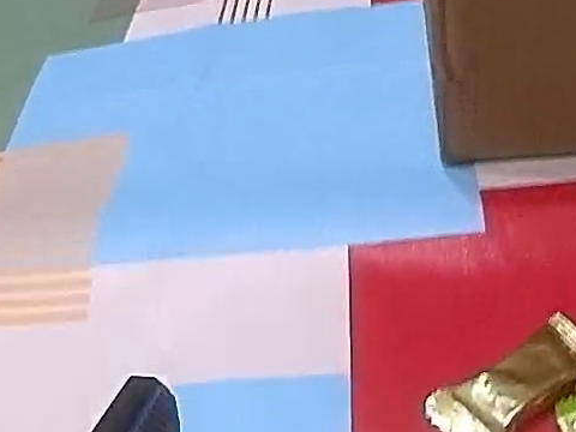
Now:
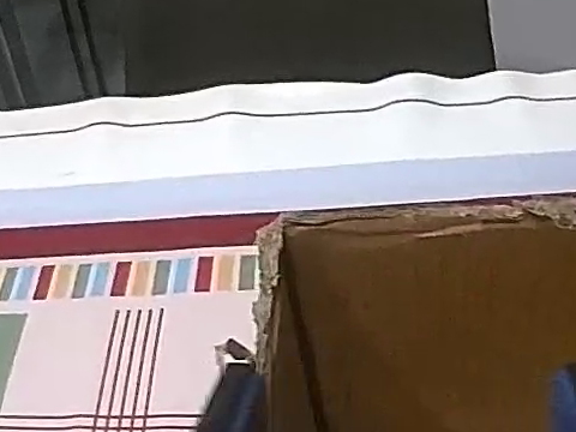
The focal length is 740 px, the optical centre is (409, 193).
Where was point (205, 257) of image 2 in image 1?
out of view
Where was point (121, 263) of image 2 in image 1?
out of view
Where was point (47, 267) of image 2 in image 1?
out of view
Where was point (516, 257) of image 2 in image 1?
out of view
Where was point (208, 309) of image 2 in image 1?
out of view
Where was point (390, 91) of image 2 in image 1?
out of view
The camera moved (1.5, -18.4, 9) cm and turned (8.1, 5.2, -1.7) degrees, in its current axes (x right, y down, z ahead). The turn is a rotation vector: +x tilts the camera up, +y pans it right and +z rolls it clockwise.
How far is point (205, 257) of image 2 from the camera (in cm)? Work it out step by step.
Match in image 1: out of view, so can't triangulate
Estimated depth ≈ 40.9 cm
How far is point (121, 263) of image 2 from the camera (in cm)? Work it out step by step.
Match in image 1: out of view, so can't triangulate
Estimated depth ≈ 40.4 cm
